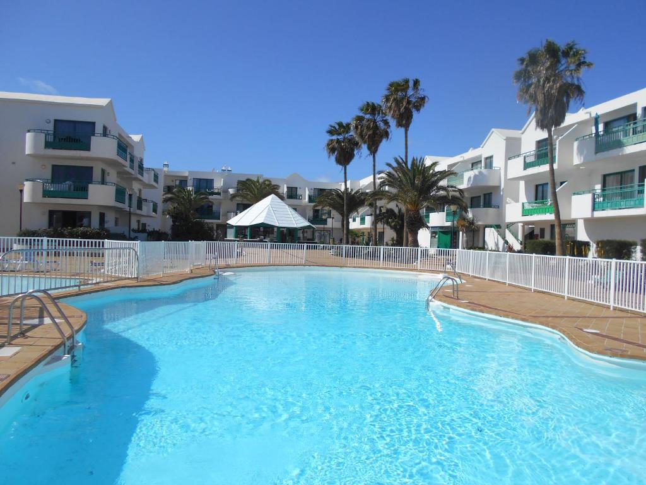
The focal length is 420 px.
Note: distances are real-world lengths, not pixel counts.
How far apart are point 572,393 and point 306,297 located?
8922 mm

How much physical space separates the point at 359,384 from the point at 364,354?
4.76 feet

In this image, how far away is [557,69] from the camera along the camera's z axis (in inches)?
852

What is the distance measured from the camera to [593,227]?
73.5ft

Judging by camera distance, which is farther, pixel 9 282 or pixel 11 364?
pixel 9 282

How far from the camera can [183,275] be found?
1589 cm

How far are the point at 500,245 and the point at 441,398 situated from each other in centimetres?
2657

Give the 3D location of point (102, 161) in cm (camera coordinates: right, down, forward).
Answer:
(-1530, -558, 2880)

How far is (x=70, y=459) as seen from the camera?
12.9 ft

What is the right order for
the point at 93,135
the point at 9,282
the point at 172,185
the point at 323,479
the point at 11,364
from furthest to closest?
the point at 172,185
the point at 93,135
the point at 9,282
the point at 11,364
the point at 323,479

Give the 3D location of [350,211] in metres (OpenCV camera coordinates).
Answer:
(2.49, -2.83, 37.62)

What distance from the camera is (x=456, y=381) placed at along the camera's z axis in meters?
6.17

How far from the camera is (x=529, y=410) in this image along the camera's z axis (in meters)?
5.21

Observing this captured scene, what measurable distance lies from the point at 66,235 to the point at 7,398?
81.0 feet

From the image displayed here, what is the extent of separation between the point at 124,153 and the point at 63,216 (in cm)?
599

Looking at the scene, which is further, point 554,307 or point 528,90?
point 528,90

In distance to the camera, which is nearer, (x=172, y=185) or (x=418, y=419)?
(x=418, y=419)

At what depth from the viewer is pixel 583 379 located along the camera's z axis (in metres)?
6.16

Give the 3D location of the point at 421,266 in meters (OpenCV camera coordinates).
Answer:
(5.24, 1.26, 22.17)

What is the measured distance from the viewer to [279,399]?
5.44 meters

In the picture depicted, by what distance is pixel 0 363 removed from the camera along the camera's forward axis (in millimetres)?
4625

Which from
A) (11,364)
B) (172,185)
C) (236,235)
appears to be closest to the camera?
(11,364)

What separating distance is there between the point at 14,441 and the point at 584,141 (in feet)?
82.4
